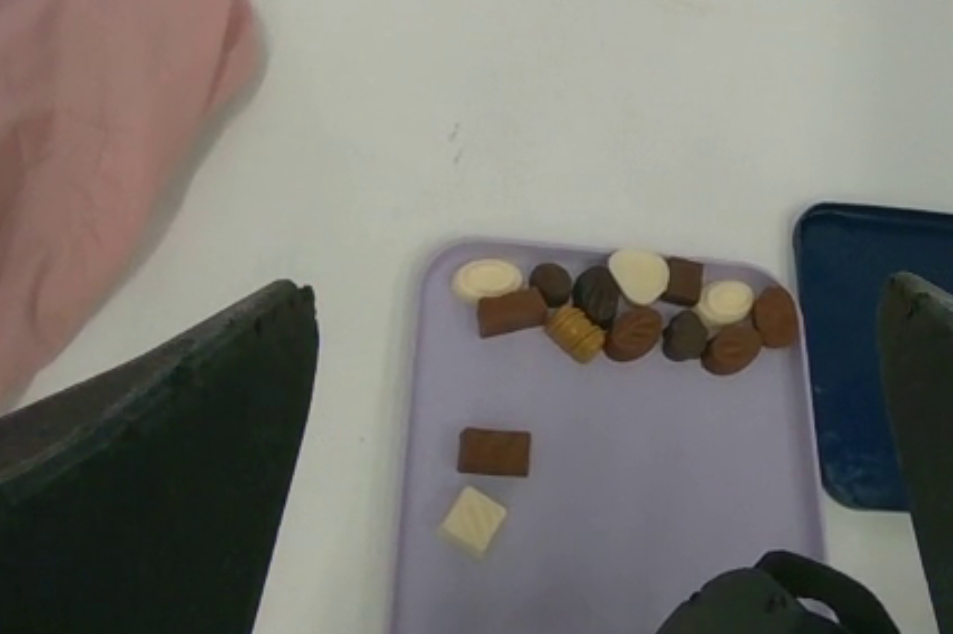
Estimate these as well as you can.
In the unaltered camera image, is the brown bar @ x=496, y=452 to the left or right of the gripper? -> Left
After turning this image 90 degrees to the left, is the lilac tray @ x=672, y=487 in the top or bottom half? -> Top
